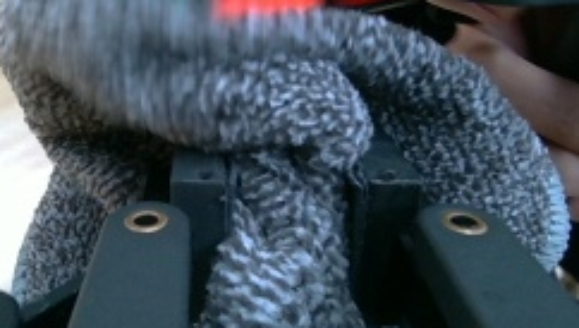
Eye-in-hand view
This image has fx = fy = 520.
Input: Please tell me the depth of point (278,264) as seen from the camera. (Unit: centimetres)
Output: Roughly 7.9 centimetres
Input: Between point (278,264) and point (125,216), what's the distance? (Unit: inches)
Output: Roughly 0.9 inches
